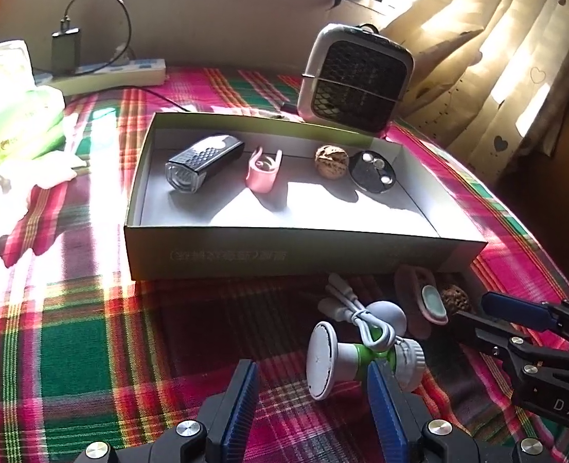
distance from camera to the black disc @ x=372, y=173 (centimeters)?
It's roughly 27.3 centimeters from the lens.
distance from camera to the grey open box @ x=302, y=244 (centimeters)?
It's roughly 15.9 centimeters from the lens.
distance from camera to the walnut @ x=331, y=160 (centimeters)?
It's roughly 25.7 centimeters from the lens.
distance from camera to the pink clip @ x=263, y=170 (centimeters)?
It's roughly 23.8 centimeters from the lens.
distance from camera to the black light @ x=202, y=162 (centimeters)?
It's roughly 20.6 centimeters from the lens.
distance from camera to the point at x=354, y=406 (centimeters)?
It's roughly 12.7 centimeters from the lens.
